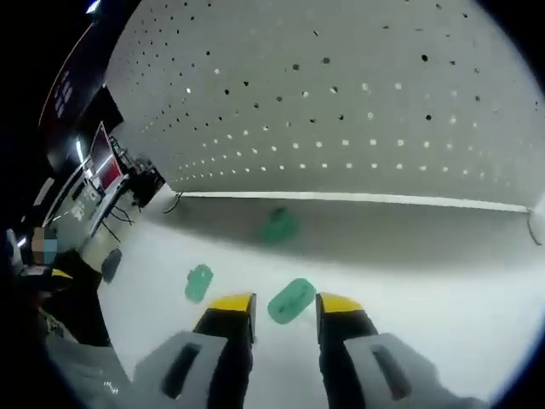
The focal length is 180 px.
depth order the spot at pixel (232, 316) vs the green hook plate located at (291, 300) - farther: green hook plate located at (291, 300)
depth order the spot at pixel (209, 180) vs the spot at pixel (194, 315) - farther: spot at pixel (209, 180)
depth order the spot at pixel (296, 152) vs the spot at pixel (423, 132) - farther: spot at pixel (296, 152)
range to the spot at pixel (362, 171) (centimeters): 16.6
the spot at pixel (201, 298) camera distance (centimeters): 17.3
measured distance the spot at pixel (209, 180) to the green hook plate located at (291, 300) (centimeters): 22.9
